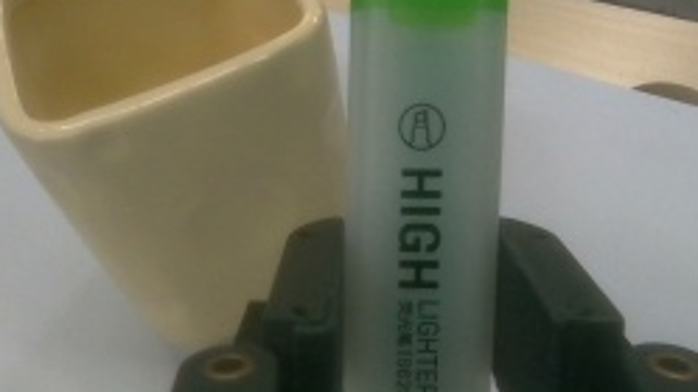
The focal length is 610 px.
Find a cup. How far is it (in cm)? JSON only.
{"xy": [155, 40], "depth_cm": 20.6}
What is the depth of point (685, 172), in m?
0.260
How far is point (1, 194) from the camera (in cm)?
28.3
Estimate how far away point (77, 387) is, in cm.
22.0
